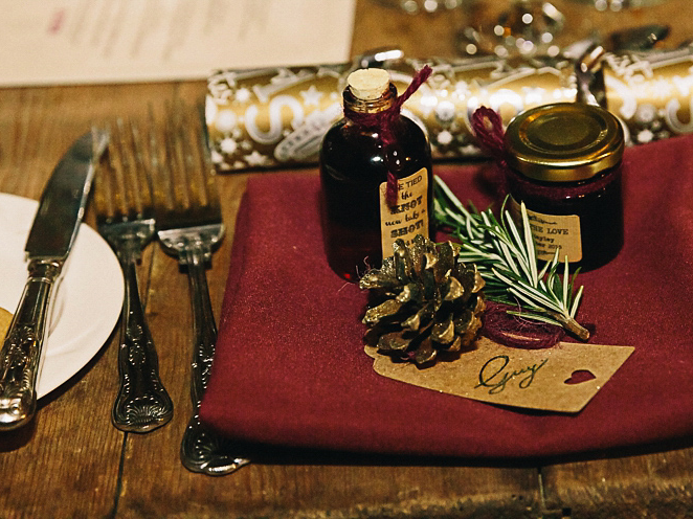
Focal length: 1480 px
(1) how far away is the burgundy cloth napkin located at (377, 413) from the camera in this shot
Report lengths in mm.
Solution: Close to 538 millimeters.
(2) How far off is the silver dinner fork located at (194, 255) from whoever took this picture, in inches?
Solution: Around 25.0 inches.
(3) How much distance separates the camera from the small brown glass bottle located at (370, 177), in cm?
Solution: Roughly 57.2 centimeters.
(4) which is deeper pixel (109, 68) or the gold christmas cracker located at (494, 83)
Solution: Looks like pixel (109, 68).
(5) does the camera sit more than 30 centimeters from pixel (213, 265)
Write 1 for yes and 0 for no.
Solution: 1
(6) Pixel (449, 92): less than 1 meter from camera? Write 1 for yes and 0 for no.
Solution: 1
